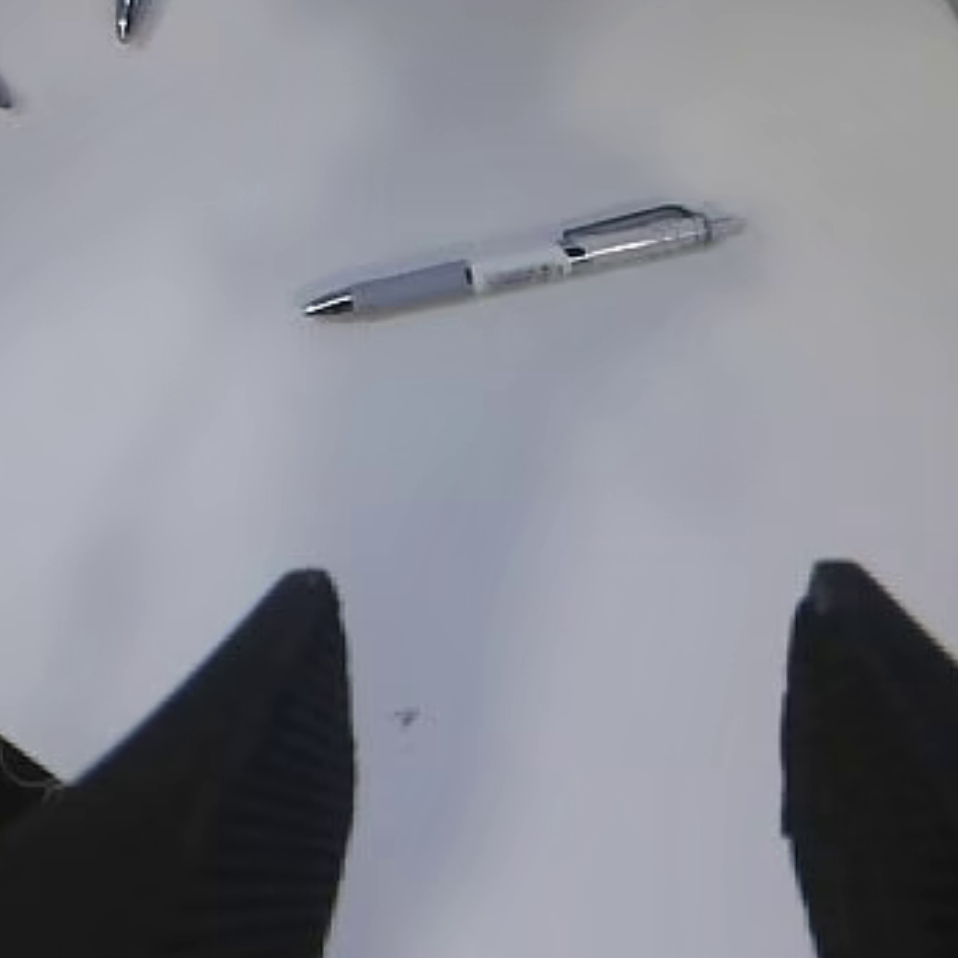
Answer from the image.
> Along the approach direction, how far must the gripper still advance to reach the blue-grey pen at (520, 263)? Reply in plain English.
Roughly 31.5 cm ahead of the tips.
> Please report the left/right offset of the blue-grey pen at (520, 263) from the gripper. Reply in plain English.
Roughly 0.9 cm left for the blue-grey pen at (520, 263).
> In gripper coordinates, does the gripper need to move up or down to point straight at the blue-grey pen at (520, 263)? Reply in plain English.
To aim directly at the blue-grey pen at (520, 263), the end effector must shift, in its own frame, down.
